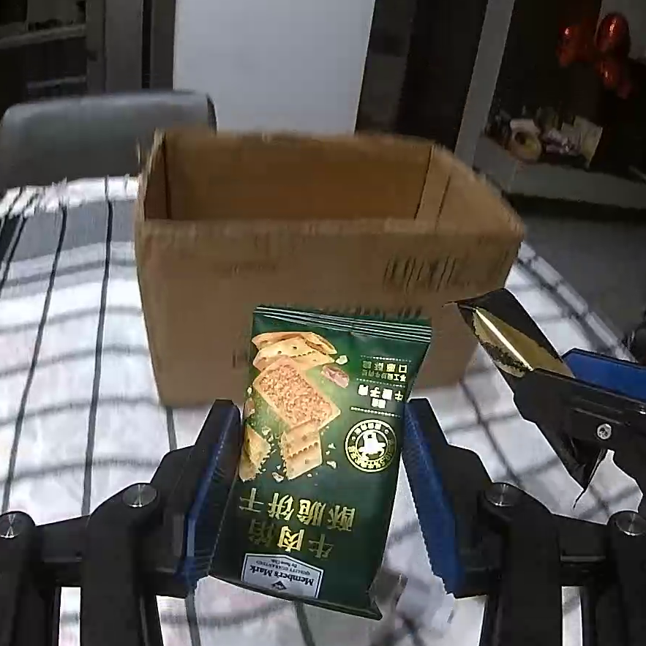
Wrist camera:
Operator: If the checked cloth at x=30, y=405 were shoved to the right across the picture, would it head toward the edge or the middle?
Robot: the middle
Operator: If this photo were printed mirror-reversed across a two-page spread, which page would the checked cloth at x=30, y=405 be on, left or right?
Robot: right
